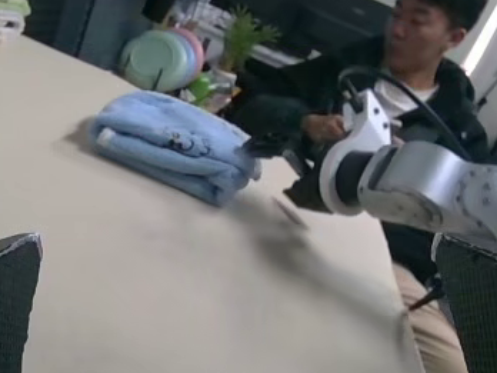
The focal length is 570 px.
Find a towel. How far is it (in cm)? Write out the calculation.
Position in the image: (154, 133)
Opposite edges: (101, 110), (255, 178)
Span in the image = √((255 − 101)² + (178 − 110)²) = 168 px
Physical span ≈ 15.6 cm
Depth = focal length × physical span / span in the image = 570 × 15.6 / 168 = 52.9 cm
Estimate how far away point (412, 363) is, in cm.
37.2
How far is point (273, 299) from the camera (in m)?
0.378
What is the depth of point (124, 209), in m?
0.417
